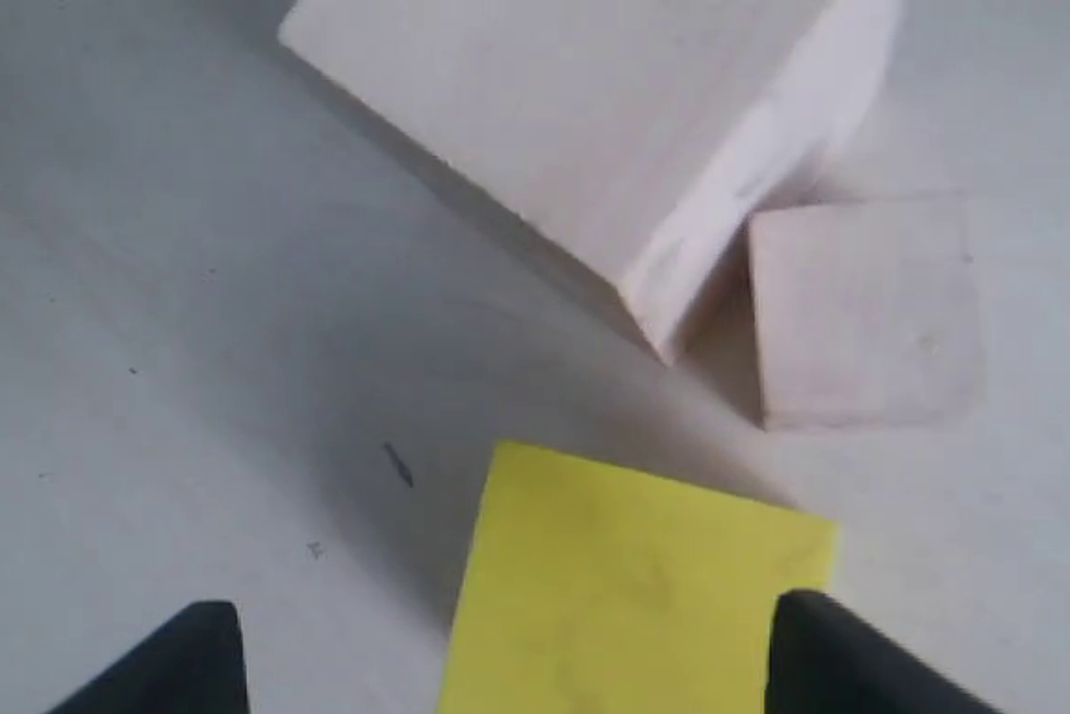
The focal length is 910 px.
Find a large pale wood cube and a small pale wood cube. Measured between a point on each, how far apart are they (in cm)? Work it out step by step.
Large pale wood cube: at (629, 125), depth ≈ 14.6 cm
Small pale wood cube: at (866, 323), depth ≈ 17.1 cm
Gap in the image plane ≈ 5.6 cm
Depth gap = 17.1 − 14.6 = 2.5 cm
Total distance = √(gap in the image plane² + depth gap²) = √(5.6² + 2.5²) = 6.1 cm
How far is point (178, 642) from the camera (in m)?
0.102
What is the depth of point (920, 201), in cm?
17.0
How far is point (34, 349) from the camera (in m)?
0.276
